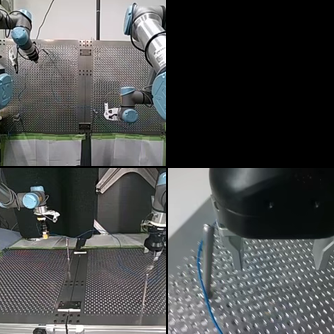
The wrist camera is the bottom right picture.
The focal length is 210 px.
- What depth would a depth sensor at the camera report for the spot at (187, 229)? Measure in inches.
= 16.2
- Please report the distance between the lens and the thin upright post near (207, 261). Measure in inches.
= 10.3
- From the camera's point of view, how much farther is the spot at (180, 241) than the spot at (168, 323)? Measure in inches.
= 3.5
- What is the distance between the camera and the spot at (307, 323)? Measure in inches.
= 13.4
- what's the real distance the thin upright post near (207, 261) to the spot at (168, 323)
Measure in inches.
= 4.6
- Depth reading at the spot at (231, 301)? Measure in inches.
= 13.4
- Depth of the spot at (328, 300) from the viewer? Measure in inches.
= 14.8
